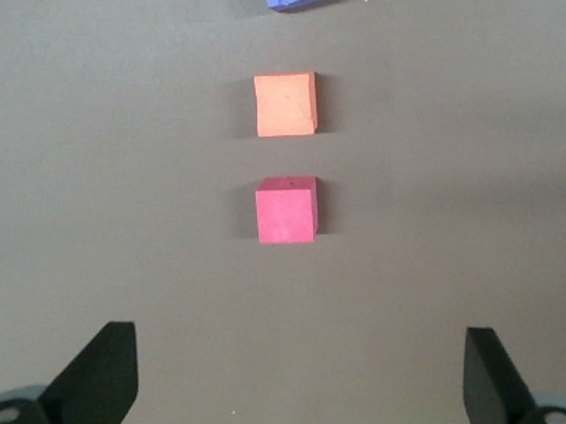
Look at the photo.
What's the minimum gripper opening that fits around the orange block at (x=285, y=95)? 2.3 inches
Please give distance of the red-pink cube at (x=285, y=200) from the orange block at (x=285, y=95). 4.4 inches
